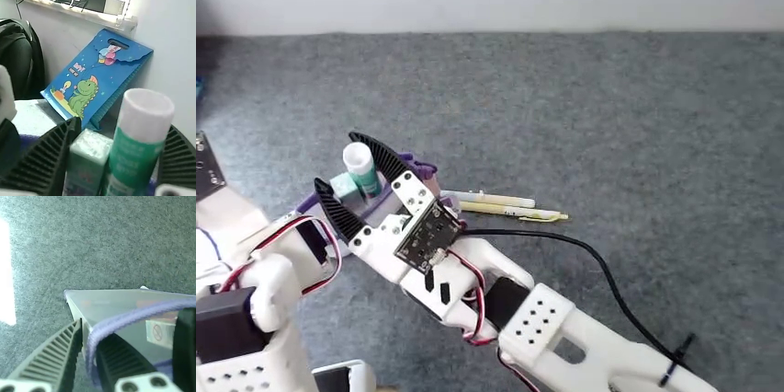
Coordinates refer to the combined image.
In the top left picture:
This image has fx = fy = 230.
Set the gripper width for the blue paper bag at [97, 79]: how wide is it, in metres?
~0.266 metres
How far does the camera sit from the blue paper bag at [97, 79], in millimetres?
~573 millimetres
